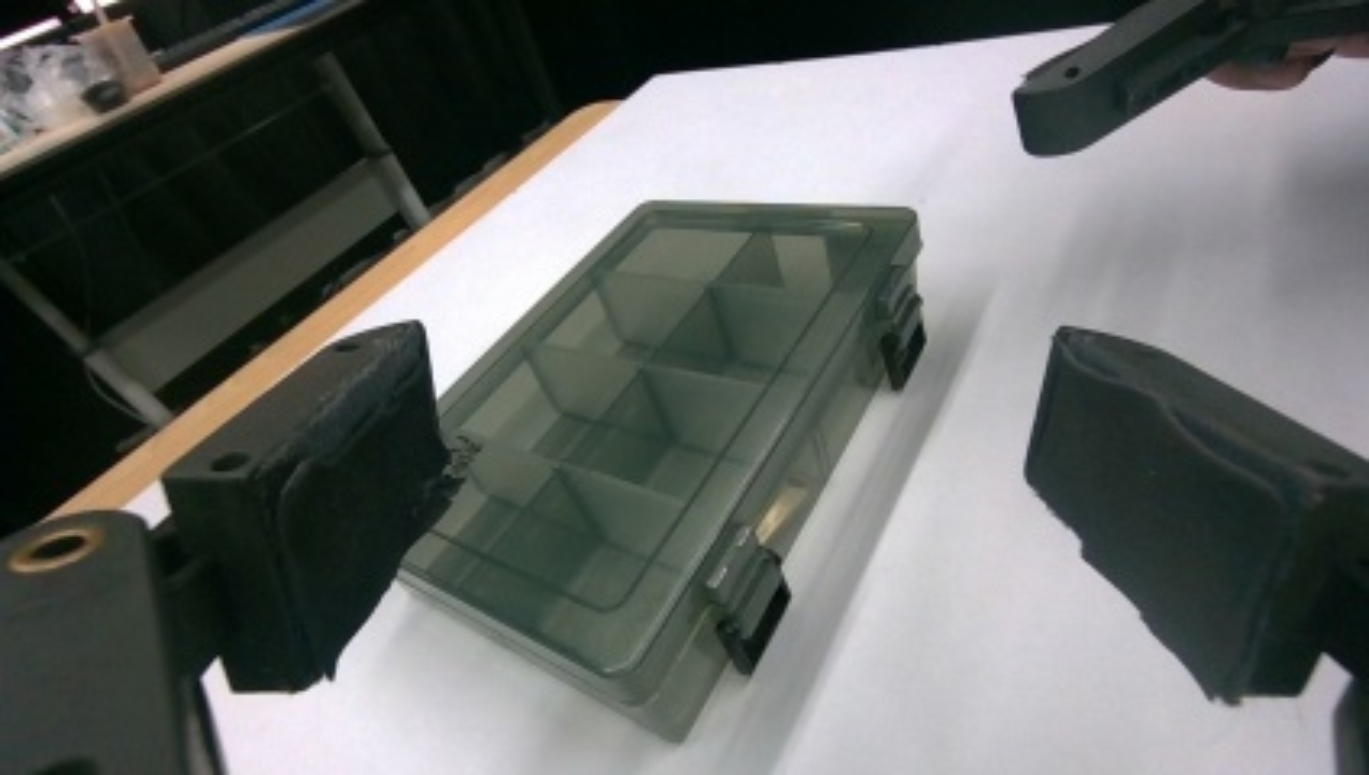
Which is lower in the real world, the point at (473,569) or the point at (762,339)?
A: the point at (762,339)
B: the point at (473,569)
A
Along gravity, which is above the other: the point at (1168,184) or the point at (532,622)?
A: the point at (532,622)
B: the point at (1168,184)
A
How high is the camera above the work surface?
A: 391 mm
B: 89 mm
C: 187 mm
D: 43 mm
C
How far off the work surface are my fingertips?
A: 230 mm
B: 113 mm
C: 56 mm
B
